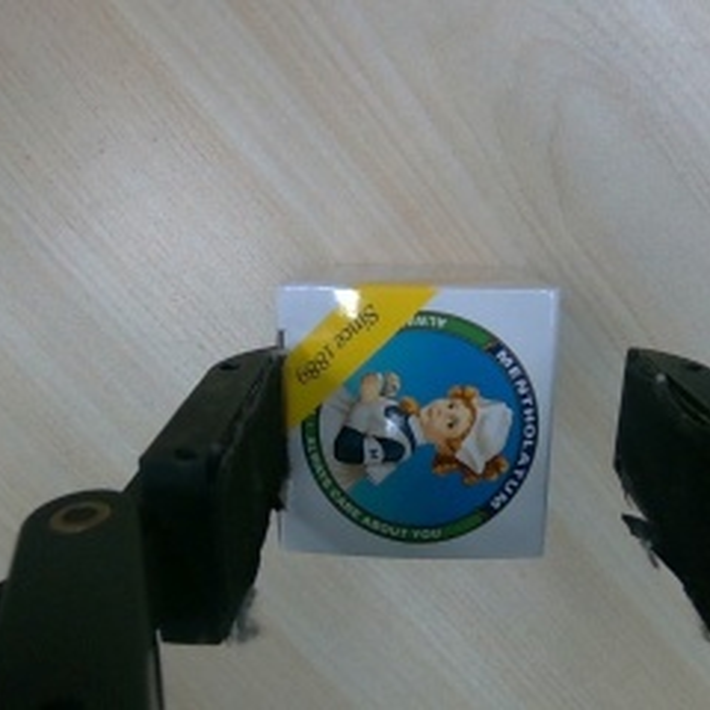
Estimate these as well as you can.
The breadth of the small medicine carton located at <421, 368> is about 3.4 cm.
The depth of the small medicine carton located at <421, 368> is 8.3 cm.
